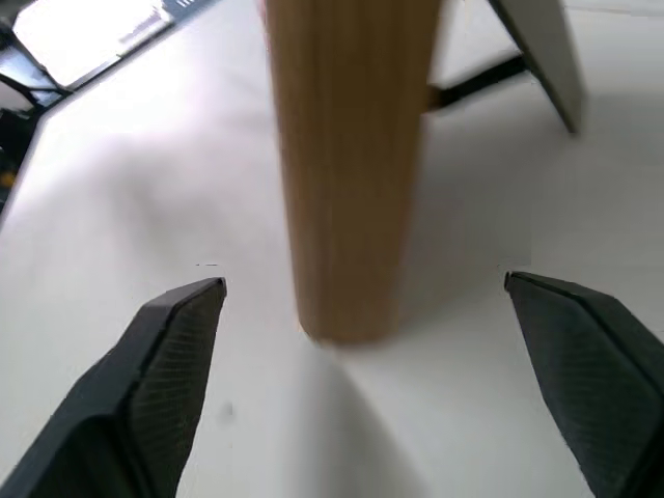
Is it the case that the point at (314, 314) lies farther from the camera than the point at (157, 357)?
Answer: yes
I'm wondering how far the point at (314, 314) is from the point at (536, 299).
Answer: 69 millimetres
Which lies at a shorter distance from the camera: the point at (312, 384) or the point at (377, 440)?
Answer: the point at (377, 440)
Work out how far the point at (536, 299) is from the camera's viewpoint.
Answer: 88 millimetres
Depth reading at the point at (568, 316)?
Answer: 76 millimetres
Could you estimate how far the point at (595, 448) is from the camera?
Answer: 69 millimetres
